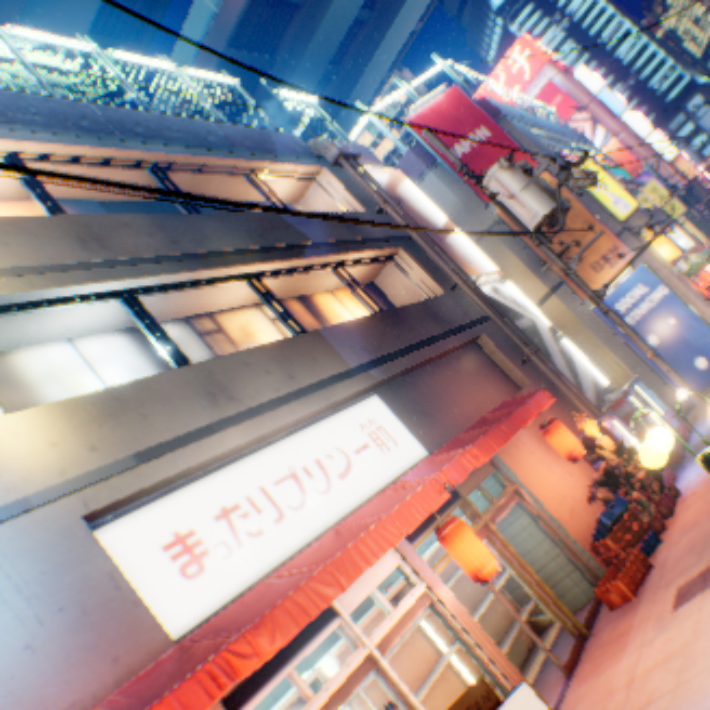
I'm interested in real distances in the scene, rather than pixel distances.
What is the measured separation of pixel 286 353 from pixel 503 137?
1624 cm

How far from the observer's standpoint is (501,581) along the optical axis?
12.6 m

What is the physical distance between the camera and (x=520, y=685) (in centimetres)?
523

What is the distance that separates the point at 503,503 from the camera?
12.2 meters

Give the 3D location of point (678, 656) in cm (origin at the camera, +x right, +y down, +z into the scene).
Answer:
(373, 346, 769)

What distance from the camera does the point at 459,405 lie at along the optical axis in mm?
13980

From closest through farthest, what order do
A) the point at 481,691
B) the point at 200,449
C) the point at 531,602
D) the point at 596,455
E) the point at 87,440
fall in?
the point at 481,691
the point at 87,440
the point at 200,449
the point at 531,602
the point at 596,455

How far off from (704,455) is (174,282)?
8.04 meters

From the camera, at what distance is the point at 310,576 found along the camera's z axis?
7.04m

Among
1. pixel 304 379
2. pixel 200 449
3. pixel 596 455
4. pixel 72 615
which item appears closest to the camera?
pixel 72 615

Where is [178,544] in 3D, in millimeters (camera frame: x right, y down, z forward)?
(-1911, 2089, 7925)

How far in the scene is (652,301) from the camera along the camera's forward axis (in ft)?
72.3

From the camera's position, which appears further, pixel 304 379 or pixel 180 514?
pixel 304 379

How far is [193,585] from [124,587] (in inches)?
35.2

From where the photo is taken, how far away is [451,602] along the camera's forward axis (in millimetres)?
9560

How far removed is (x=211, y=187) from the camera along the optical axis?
50.3ft

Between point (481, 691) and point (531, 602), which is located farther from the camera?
point (531, 602)

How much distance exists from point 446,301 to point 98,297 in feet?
29.0

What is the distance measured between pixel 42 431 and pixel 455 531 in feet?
17.0

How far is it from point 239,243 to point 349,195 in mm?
5743

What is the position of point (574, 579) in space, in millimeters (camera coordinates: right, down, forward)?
(4097, 4133, 12549)

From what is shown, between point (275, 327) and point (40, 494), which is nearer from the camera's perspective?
point (40, 494)

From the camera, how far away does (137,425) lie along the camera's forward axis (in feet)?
27.8
